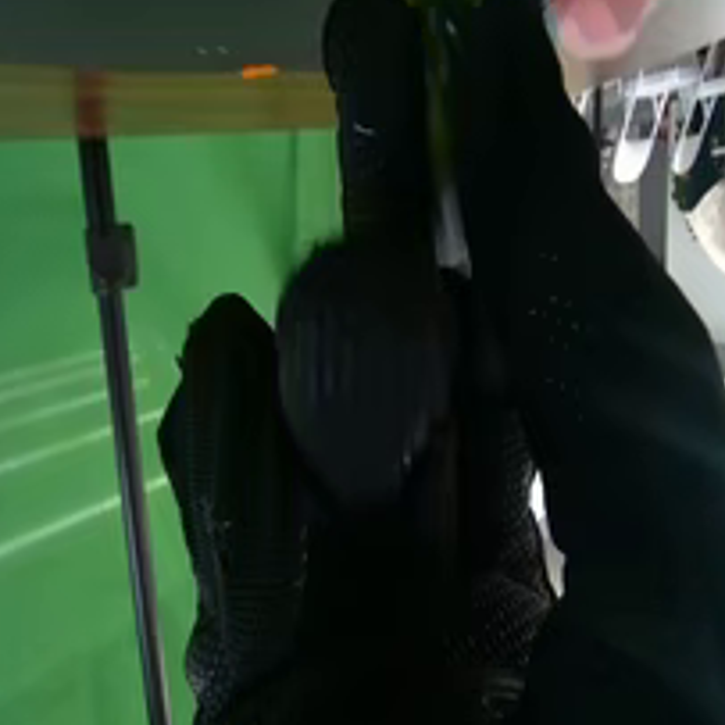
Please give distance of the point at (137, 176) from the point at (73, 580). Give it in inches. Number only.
23.3
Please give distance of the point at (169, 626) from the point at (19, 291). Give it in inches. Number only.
23.1
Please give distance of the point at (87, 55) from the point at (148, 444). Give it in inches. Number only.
37.5
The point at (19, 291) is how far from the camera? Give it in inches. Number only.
35.9
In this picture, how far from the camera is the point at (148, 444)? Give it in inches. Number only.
40.7
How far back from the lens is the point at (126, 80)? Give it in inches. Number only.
9.1
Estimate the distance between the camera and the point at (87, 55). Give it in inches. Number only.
8.0
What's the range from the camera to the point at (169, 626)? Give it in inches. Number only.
42.7
